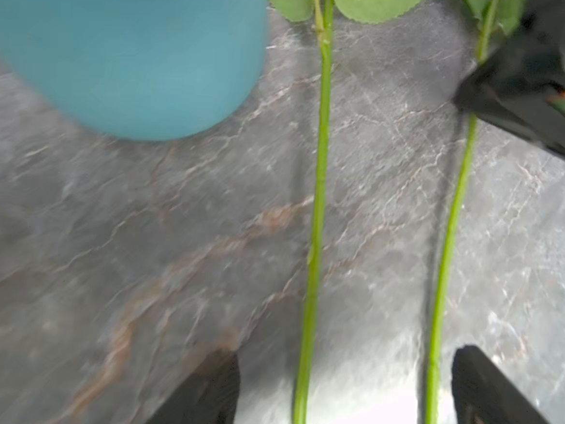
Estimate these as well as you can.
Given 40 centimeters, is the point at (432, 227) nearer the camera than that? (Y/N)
Y
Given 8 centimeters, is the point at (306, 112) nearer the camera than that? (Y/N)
N
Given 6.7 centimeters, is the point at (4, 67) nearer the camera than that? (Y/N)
N
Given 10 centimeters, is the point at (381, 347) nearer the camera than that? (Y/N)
N
